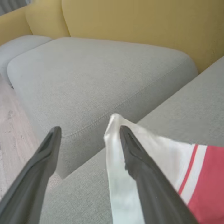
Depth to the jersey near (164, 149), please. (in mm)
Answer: 226 millimeters
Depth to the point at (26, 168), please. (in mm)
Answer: 64 millimeters
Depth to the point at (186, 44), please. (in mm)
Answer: 590 millimeters
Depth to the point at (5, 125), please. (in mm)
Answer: 1019 millimeters
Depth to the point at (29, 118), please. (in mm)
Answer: 531 millimeters
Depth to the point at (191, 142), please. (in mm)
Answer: 232 millimeters
